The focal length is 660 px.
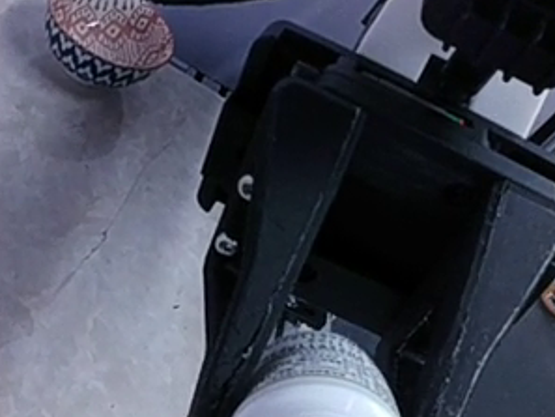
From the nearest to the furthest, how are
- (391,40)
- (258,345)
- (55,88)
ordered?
1. (258,345)
2. (391,40)
3. (55,88)

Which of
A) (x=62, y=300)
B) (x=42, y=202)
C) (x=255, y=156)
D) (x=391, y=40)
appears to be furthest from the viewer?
(x=42, y=202)

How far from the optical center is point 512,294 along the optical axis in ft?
0.435

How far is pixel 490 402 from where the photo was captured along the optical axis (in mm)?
568

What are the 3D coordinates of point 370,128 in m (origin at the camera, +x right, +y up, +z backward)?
(0.021, 0.018, -0.150)

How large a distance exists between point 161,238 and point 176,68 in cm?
22.1

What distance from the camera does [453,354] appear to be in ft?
0.406

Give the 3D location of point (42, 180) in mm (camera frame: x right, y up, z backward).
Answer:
(-165, 19, -445)

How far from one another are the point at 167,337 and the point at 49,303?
0.081 m

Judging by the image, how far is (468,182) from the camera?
0.498ft

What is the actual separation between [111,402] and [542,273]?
0.971 ft

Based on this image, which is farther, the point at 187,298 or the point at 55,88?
the point at 55,88

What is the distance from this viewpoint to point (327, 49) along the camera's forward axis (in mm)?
166

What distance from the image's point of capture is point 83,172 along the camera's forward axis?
0.473 m

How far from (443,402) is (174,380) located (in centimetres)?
31.1

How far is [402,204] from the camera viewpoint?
15.9cm

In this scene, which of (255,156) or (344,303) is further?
(344,303)

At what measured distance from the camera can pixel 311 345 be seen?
0.123 m

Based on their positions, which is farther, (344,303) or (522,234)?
(344,303)

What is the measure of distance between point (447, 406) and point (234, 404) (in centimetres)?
4.0

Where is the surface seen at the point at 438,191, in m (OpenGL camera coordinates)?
(0.038, 0.004, -0.155)

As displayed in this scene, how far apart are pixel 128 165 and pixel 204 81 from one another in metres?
0.201

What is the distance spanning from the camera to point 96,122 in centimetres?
51.7
